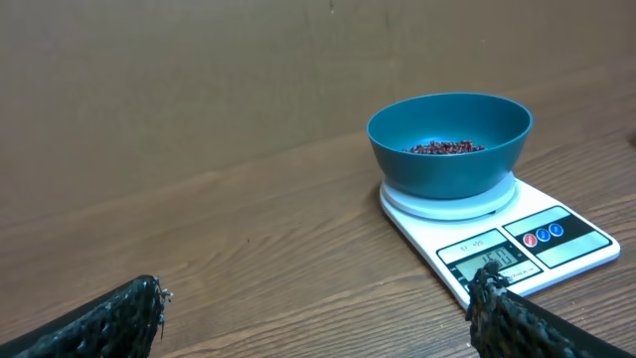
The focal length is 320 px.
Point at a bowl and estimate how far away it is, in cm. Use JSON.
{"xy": [482, 118], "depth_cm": 39.0}
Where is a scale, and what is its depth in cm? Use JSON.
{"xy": [509, 225], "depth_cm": 30.7}
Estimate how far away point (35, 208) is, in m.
0.561
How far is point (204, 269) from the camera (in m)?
0.364
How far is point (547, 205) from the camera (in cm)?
31.9
